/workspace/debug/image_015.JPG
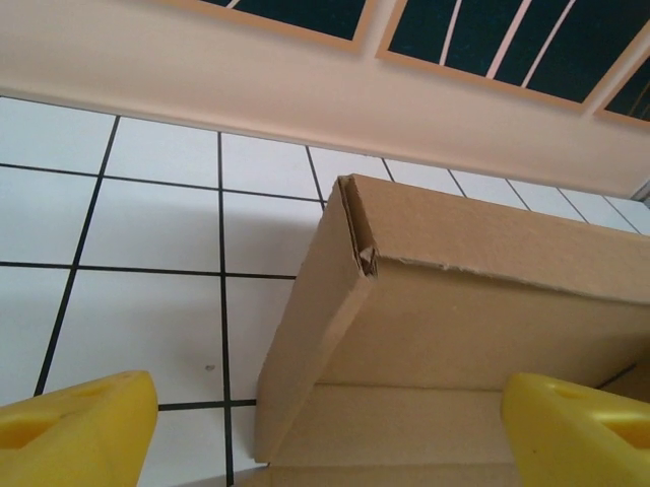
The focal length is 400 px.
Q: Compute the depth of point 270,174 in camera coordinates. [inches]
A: approximately 16.1 in
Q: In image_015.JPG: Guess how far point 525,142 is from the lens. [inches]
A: approximately 22.8 in
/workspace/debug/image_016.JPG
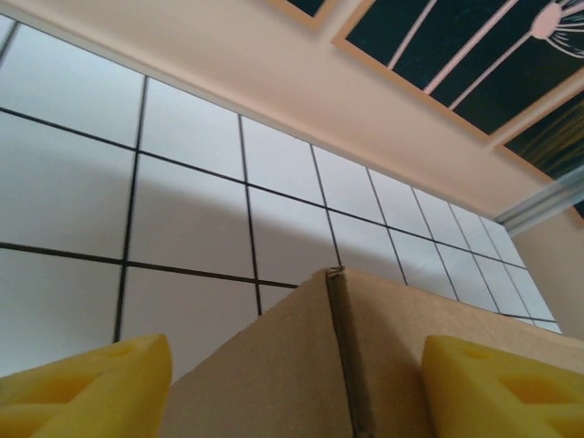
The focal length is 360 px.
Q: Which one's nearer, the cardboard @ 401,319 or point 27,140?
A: the cardboard @ 401,319
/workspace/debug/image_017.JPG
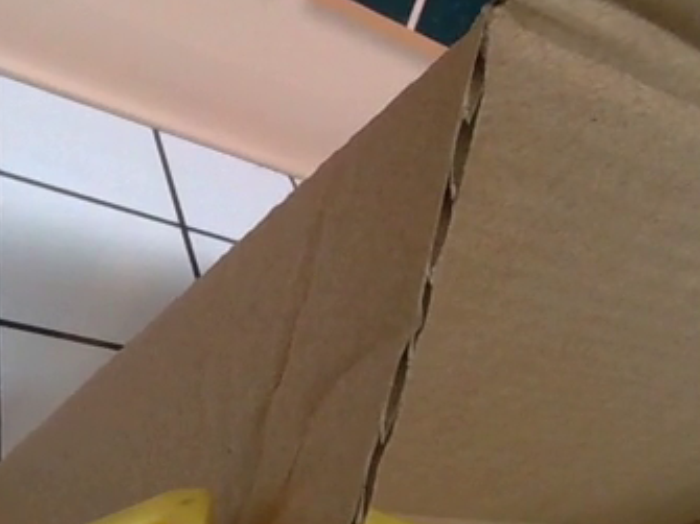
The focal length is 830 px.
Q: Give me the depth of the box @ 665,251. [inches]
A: approximately 5.8 in
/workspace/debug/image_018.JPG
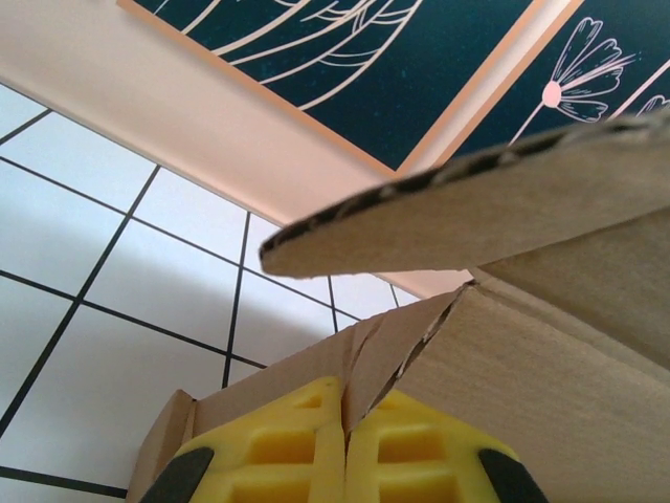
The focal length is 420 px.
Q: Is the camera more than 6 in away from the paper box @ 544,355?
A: no
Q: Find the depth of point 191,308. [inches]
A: approximately 11.7 in
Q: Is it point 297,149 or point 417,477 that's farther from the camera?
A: point 297,149
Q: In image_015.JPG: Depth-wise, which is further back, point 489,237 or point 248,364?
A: point 248,364
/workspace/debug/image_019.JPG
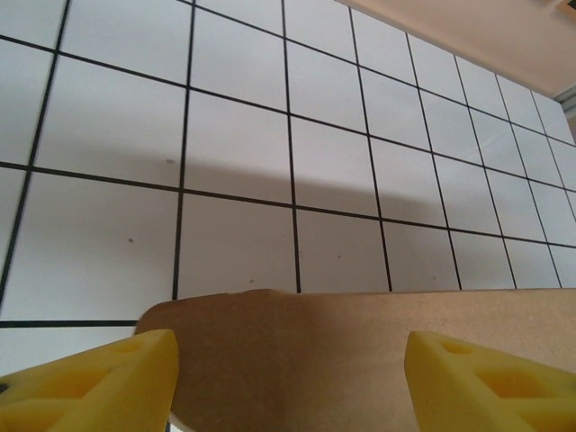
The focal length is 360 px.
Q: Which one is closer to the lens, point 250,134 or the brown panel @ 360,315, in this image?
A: the brown panel @ 360,315
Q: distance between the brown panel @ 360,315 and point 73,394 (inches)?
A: approximately 3.5 in
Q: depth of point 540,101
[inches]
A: approximately 25.2 in
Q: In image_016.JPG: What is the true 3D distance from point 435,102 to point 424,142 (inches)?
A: approximately 2.9 in
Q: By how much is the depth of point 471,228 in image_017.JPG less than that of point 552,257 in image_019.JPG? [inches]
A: 14.0 in
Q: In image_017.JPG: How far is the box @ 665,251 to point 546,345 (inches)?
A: approximately 1.3 in
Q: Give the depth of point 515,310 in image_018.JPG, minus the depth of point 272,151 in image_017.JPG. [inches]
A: -19.4 in
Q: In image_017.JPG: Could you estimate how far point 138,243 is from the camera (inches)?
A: approximately 15.1 in
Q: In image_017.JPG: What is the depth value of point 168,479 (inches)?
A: approximately 4.3 in
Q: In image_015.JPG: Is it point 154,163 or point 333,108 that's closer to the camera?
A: point 154,163
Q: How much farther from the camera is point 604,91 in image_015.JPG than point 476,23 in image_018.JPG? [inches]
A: 5.6 in
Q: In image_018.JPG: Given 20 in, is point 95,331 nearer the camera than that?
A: yes
